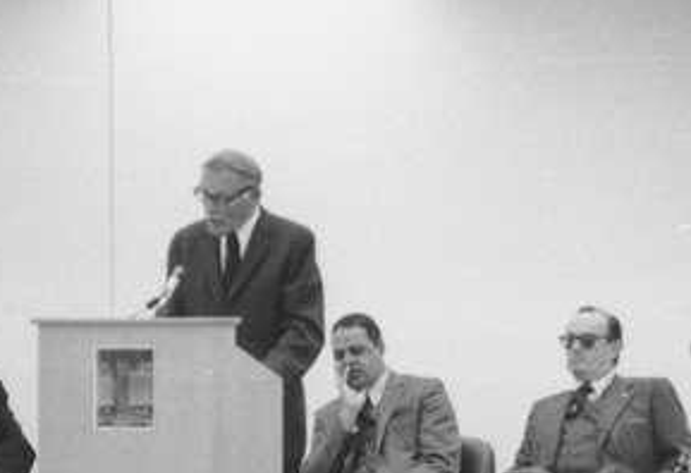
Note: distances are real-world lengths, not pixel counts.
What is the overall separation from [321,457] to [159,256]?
6.45ft

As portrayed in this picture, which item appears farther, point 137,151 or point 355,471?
point 137,151

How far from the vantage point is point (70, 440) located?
7.14m

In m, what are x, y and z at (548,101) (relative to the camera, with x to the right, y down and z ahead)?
(0.83, -0.55, 10.76)

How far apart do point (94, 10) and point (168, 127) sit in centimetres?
59

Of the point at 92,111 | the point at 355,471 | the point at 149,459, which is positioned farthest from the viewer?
the point at 92,111

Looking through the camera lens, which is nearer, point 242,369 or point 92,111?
point 242,369

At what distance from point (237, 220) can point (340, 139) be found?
2828mm

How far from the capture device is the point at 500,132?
10.7 meters

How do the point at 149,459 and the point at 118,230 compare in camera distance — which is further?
the point at 118,230

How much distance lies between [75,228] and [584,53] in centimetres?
218

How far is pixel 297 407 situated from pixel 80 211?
2515 millimetres

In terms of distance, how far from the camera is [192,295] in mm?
8060

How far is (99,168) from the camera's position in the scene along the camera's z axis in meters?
10.5

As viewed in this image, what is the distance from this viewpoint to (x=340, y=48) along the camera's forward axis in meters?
10.7

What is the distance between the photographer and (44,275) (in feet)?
34.1

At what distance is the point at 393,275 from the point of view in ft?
35.3

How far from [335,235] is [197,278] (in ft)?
9.11

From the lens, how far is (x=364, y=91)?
10764 millimetres

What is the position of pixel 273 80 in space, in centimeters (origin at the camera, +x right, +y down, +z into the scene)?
(-29, -64, 1076)

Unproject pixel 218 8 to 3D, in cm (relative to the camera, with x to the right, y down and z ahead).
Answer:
(-51, -92, 1059)

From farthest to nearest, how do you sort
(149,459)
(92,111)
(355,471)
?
(92,111) > (355,471) > (149,459)

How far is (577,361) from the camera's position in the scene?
9.06 m
